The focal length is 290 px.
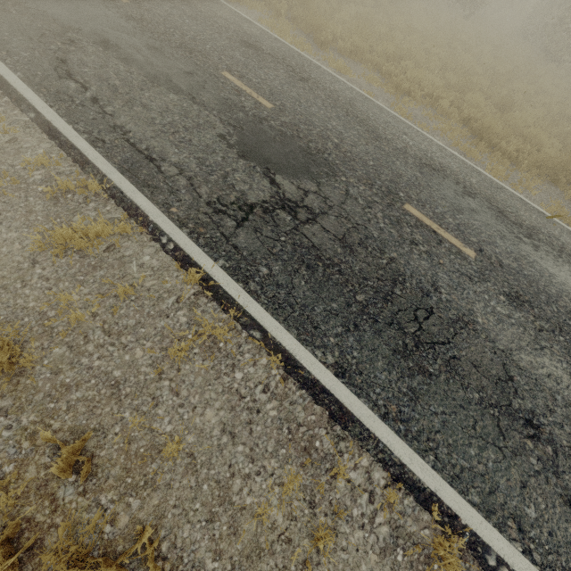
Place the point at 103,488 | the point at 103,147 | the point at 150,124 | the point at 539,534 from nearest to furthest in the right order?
1. the point at 103,488
2. the point at 539,534
3. the point at 103,147
4. the point at 150,124

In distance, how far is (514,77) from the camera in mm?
13617

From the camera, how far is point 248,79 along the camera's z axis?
21.3 ft

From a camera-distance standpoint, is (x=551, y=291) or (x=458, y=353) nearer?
(x=458, y=353)

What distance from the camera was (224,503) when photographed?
2.57 metres

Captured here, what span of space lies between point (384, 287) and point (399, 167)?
335 centimetres

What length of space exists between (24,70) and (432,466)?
841cm

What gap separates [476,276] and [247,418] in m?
4.27

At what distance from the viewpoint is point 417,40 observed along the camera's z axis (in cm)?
1212

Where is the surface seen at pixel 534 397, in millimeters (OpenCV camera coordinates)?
(3267, 1467, 3740)

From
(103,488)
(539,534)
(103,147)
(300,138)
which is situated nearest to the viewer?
(103,488)

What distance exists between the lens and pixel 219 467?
271 centimetres

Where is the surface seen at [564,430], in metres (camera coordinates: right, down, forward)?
(3.50, 1.82, 3.59)

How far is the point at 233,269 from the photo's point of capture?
374 cm

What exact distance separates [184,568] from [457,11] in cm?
3074

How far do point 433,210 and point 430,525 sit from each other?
4.87 m

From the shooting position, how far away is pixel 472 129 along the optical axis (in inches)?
350

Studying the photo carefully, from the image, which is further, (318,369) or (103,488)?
(318,369)

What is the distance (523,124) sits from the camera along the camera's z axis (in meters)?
9.25

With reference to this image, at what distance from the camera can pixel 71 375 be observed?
281cm

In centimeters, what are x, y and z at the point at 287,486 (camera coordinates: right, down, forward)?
(2, 193, 273)

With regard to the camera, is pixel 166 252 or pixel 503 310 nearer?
pixel 166 252

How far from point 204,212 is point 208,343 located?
192 centimetres
